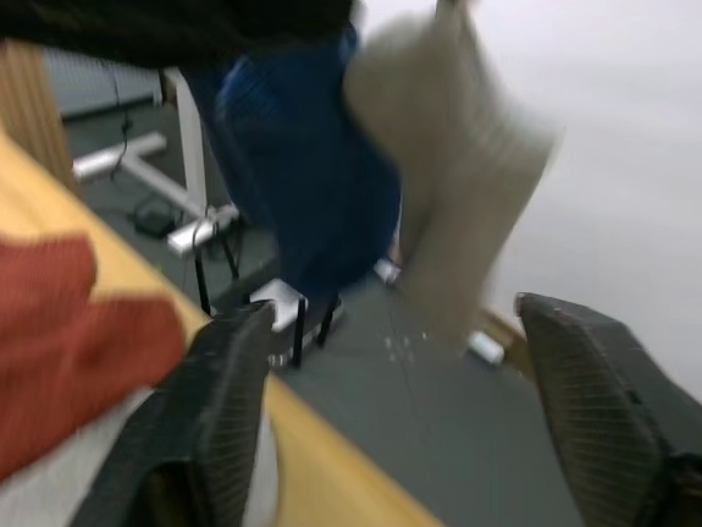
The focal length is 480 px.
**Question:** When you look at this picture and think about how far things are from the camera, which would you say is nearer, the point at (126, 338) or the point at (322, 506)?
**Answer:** the point at (322, 506)

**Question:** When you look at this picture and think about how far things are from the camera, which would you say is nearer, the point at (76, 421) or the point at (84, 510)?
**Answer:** the point at (84, 510)

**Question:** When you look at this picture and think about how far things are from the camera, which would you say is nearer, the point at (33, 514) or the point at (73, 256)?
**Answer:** the point at (33, 514)

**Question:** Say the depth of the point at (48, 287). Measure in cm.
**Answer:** about 26.8 centimetres

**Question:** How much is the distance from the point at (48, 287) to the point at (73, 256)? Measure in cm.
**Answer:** about 2.9 centimetres

